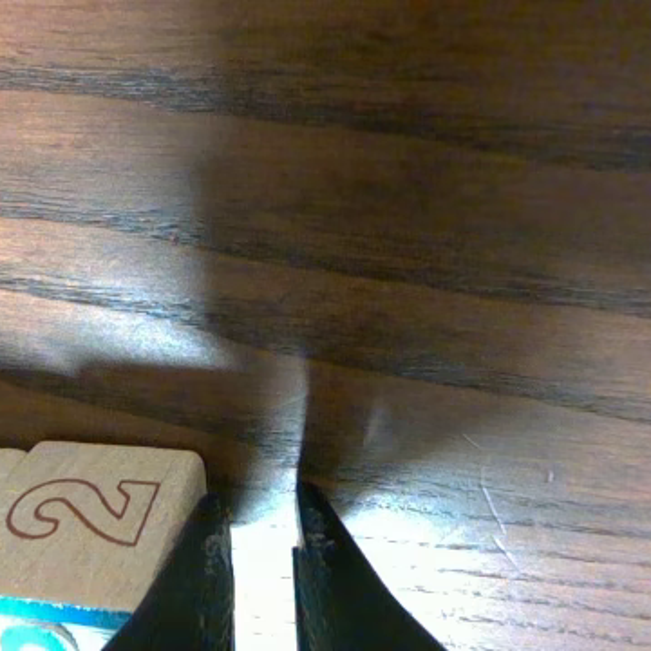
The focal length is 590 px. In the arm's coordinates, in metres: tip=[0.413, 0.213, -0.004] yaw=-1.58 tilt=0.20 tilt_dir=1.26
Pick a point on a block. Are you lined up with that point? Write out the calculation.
Block: at (44, 584)
Going straight down, the gripper lands at: (245, 521)
Offset right in the picture: about -0.020 m
Offset up in the picture: about 0.010 m (measured parallel to the ground, though from here the point appears below the landing spot)
Picture right, in the arm's axes = (cos(yaw), sin(yaw)) = (cos(-1.58), sin(-1.58)) = (-0.009, -1.000)
Picture up, in the arm's axes = (-sin(yaw), cos(yaw)) = (1.000, -0.009)
Move = offset right * picture right + offset up * picture up = -0.020 * (-0.009, -1.000) + 0.010 * (1.000, -0.009) = (0.010, 0.020) m
New position = tip + move = (0.413, 0.213) + (0.010, 0.020) = (0.423, 0.233) m
Length of the move = sqrt(0.010^2 + 0.020^2) = 0.022 m
Lined up (within 0.02 m)? 0.022 >= 0.02, so no
